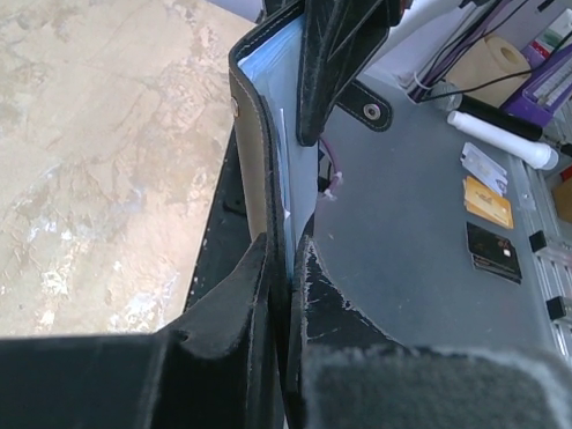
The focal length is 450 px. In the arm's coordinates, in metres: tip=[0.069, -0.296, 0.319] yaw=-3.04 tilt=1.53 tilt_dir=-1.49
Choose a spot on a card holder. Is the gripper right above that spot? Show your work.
Card holder: pixel (265, 120)
Spot straight below the gripper: (142, 415)
Error right in the picture ≈ -0.023 m (measured parallel to the ground, though from here the point appears right of the landing spot)
Error up in the picture ≈ 0.014 m
Picture right, in the arm's axes = (cos(yaw), sin(yaw)) = (cos(-3.04), sin(-3.04)) = (-0.995, -0.101)
Picture up, in the arm's axes = (-sin(yaw), cos(yaw)) = (0.101, -0.995)
Move = error right · picture right + error up · picture up = -0.023 · (-0.995, -0.101) + 0.014 · (0.101, -0.995) = (0.024, -0.012) m
New position = tip + move = (0.069, -0.296) + (0.024, -0.012) = (0.093, -0.308) m
Distance to move = √(0.024² + (-0.012)²) = 0.027 m
Lined up (within 0.02 m)? 0.027 ≥ 0.02, so no
